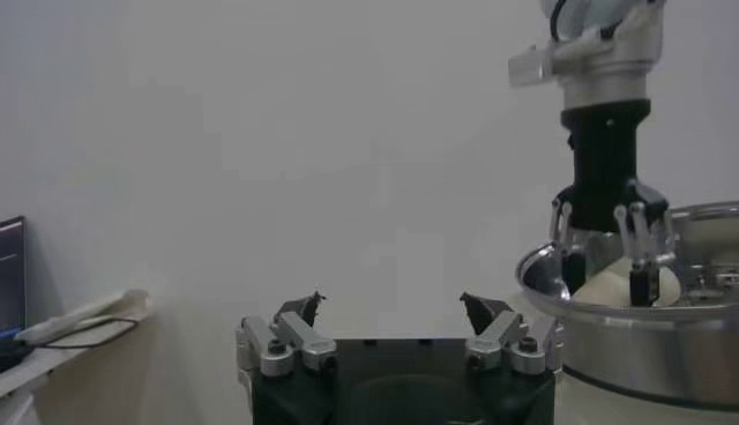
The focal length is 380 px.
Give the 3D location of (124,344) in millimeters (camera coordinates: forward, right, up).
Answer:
(741, -488, -257)

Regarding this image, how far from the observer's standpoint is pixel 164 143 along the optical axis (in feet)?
2.29

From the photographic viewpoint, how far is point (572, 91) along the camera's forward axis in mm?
314

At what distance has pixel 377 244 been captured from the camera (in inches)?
26.97

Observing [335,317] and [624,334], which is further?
[335,317]

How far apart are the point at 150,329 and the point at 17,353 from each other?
0.635 feet

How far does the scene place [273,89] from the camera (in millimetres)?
668

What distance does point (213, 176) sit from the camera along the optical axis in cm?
69.4

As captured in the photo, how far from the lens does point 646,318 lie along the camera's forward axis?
268 millimetres

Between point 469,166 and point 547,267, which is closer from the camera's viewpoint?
point 547,267

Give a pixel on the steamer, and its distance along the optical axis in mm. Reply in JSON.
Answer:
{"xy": [647, 336], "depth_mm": 271}

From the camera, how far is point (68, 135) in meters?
0.72

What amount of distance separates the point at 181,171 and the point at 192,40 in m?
0.23

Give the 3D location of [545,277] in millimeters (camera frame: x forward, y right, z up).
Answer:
(453, 209, -76)

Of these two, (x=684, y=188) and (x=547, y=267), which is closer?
(x=547, y=267)

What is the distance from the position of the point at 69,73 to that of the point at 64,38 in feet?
0.21

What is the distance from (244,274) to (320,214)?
184 mm

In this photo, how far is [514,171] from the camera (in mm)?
662
